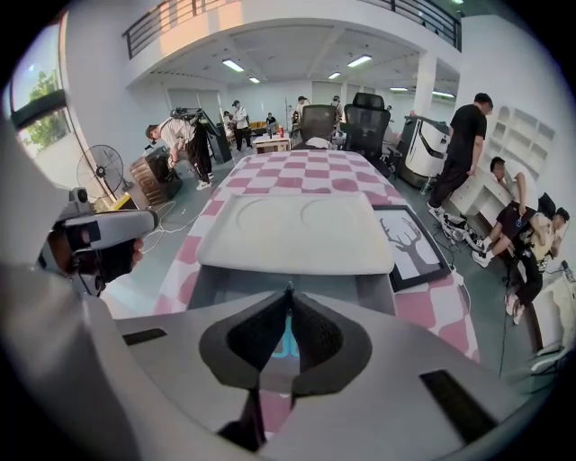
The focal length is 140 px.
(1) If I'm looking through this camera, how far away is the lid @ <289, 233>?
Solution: 18.4 cm
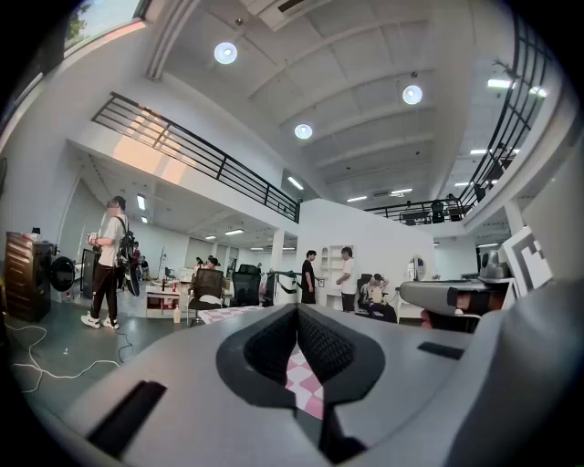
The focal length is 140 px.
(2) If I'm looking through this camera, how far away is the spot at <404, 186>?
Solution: 609.5 cm
